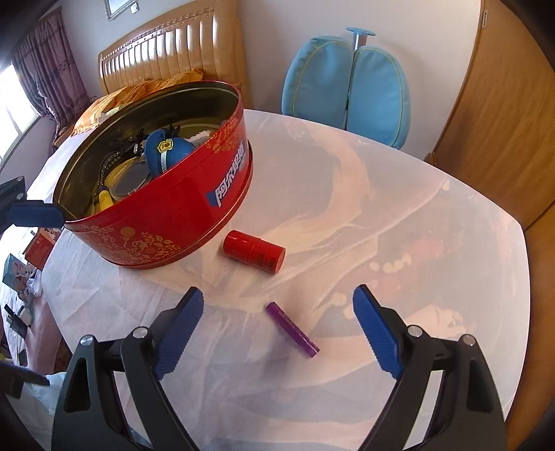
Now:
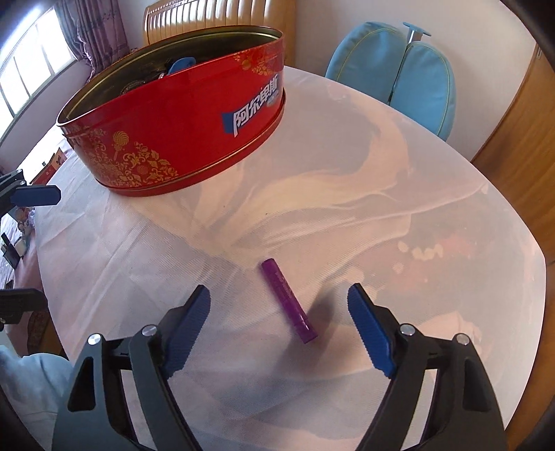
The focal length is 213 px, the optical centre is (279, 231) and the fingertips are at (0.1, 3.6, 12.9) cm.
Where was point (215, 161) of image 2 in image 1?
[208, 230]
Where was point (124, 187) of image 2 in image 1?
[135, 264]
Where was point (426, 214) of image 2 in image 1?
[391, 231]
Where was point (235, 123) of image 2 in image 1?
[217, 197]
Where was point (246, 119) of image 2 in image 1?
[225, 190]
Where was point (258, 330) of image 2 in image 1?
[273, 356]
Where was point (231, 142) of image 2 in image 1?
[218, 212]
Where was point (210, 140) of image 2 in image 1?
[200, 216]
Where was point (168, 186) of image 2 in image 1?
[174, 258]
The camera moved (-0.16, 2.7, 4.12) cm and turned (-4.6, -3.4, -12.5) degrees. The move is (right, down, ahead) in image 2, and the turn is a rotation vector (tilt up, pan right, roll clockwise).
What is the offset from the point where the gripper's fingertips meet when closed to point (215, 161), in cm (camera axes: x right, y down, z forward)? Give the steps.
Match in image 1: (208, 230)
Lens distortion: too large to triangulate
Depth by eye ≈ 16.6 cm
Right of the camera ≈ -5.3 cm
Down from the camera ≈ -5.9 cm
Offset = (right, down, depth) − fingertips = (-5.3, -5.9, 16.6) − (0.1, 3.6, 12.9) = (-5.4, -9.5, 3.7) cm
Would the fingertips close on that exact spot? no
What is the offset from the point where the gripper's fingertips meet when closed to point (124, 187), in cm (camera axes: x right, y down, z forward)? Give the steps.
Match in image 1: (135, 264)
Lens distortion: too large to triangulate
Depth by eye ≈ 15.3 cm
Right of the camera ≈ -14.2 cm
Down from the camera ≈ -4.0 cm
Offset = (right, down, depth) − fingertips = (-14.2, -4.0, 15.3) − (0.1, 3.6, 12.9) = (-14.3, -7.6, 2.4) cm
Would the fingertips close on that exact spot? no
